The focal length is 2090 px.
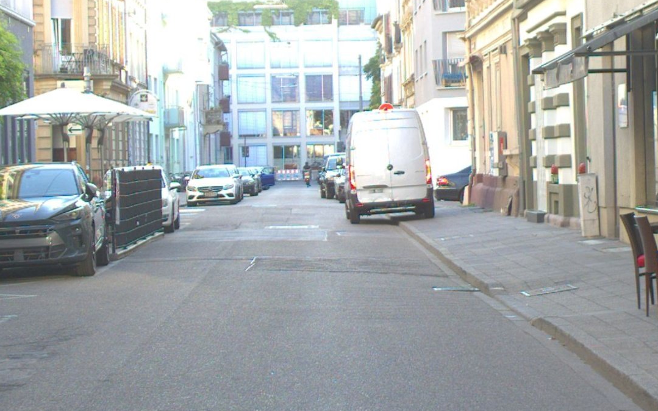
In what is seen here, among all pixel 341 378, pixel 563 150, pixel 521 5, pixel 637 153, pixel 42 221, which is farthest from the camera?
pixel 521 5

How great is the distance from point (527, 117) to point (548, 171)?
12.1ft

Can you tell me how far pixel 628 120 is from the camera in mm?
31502

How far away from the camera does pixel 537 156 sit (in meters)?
44.0

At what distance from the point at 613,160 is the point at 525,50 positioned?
14871 mm

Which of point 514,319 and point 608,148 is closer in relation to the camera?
point 514,319

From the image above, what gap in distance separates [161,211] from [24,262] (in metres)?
10.3

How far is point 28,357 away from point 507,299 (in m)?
8.38

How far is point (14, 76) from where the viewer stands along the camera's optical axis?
130ft

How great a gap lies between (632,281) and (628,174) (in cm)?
856

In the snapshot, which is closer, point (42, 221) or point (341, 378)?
point (341, 378)

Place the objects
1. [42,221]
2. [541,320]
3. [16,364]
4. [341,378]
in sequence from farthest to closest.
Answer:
1. [42,221]
2. [541,320]
3. [16,364]
4. [341,378]

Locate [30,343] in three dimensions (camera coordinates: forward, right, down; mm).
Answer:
(17492, -2489, 1142)

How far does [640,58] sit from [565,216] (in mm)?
9261

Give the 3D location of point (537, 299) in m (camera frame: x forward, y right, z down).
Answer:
(22.54, 2.25, 1.01)

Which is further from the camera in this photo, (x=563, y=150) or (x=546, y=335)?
(x=563, y=150)

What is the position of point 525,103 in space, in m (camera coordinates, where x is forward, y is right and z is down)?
(47.65, 4.50, -2.30)

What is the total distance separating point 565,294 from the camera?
74.8ft

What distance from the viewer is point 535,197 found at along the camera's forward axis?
44.0 meters

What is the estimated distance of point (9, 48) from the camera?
1349 inches

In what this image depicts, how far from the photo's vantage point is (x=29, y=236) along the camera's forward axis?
1098 inches

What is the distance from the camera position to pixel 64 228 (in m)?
27.8

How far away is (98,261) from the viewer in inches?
1104
